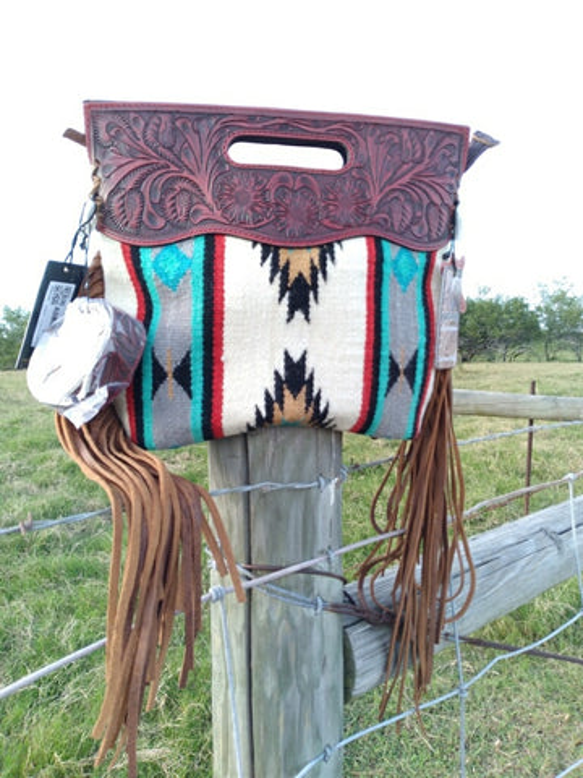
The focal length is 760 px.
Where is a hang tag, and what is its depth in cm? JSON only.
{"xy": [449, 313], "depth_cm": 63.6}
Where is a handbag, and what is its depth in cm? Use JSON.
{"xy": [272, 341], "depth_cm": 58.9}
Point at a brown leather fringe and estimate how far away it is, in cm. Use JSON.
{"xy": [144, 568], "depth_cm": 51.0}
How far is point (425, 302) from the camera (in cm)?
62.9
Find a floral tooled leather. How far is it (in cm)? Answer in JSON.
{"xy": [264, 200], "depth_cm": 57.5}
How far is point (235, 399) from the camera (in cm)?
59.2
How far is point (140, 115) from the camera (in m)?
0.554
